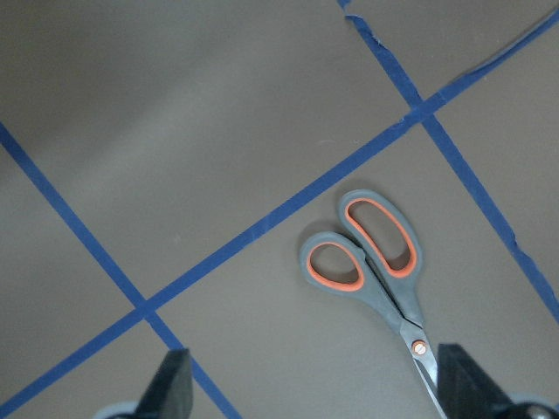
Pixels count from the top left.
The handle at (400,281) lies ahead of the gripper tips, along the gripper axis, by 11.8 centimetres.
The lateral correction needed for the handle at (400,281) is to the right.
